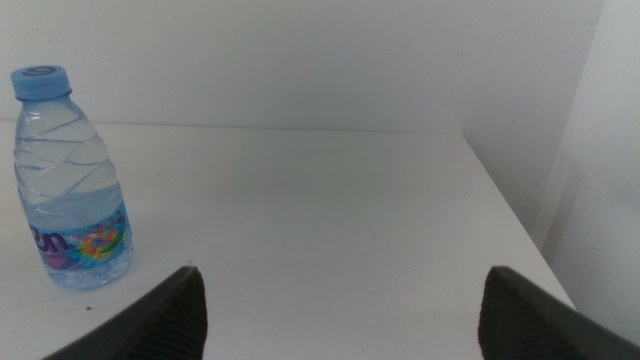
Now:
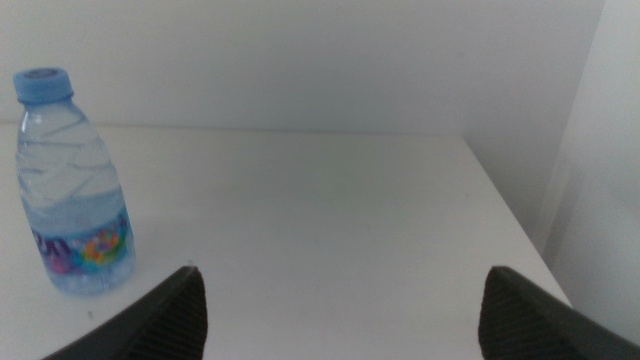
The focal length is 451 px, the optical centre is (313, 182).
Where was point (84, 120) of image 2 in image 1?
[82, 117]
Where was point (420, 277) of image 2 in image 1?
[418, 274]
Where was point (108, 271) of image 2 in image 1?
[106, 267]
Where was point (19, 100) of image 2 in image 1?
[17, 97]
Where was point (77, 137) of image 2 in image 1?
[75, 134]
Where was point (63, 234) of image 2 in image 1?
[60, 230]
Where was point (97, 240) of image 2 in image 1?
[94, 236]
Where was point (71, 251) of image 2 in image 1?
[68, 247]
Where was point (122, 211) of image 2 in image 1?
[120, 207]
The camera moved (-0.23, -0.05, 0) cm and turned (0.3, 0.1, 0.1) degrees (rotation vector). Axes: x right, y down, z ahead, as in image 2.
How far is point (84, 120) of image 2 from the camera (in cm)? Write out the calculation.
Match in image 1: (82, 117)
Lens distortion: small
Corrected for the turn = (82, 117) rotated by (-0.3, -0.1, -0.1) degrees = (81, 120)
Shift in x = 81 − 84 = -3 px, too small to triangulate
Estimated depth ≈ 31.5 cm
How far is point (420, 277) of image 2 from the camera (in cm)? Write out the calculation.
Match in image 1: (418, 274)
Lens distortion: small
Corrected for the turn = (418, 274) rotated by (-0.3, -0.1, -0.1) degrees = (417, 276)
Shift in x = 417 − 420 = -3 px, too small to triangulate
Estimated depth ≈ 38.3 cm
